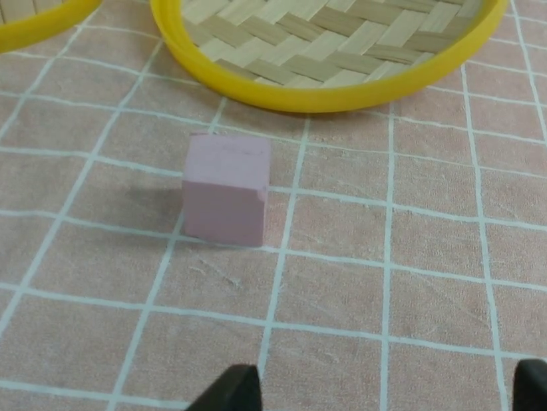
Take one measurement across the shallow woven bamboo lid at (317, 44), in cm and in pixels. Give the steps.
Real span ≈ 15.4 cm
Opposite edges: (195, 44), (450, 44)
Span in the image = 450 - 195 = 255 px
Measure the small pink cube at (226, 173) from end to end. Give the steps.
Real span ≈ 4.7 cm
Opposite edges: (220, 242), (230, 135)
Span in the image = √((230 - 220)² + (242 - 135)²) = 107 px
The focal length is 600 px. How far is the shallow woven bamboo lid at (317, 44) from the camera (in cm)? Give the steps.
Distance from the camera = focal length × real span / span in the image = 600 × 15.4 / 255 = 36.2 cm
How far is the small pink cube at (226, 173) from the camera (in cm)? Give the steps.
Distance from the camera = focal length × real span / span in the image = 600 × 4.7 / 107 = 26.4 cm
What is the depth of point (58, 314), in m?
0.235
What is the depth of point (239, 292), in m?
0.255
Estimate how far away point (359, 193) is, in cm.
30.8
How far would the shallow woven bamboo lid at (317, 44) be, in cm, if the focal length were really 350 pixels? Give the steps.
Distance from the camera = focal length × real span / span in the image = 350 × 15.4 / 255 = 21.1 cm
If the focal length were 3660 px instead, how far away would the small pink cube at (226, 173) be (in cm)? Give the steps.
Distance from the camera = focal length × real span / span in the image = 3660 × 4.7 / 107 = 160.8 cm
